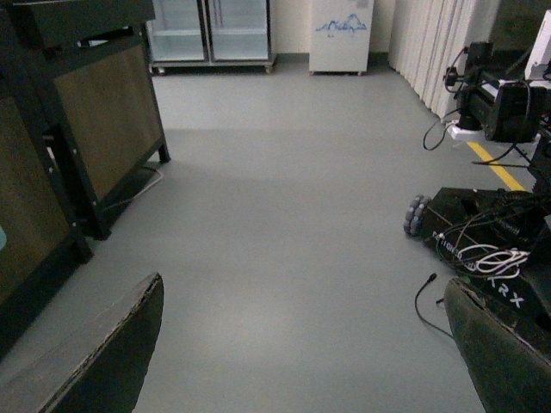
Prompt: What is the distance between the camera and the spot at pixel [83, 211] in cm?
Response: 116.8 centimetres

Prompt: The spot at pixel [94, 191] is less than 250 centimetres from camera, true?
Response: yes

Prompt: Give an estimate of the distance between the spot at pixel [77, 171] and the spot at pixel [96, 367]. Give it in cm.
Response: 120.8 centimetres

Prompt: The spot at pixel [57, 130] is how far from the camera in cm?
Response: 103.9 centimetres

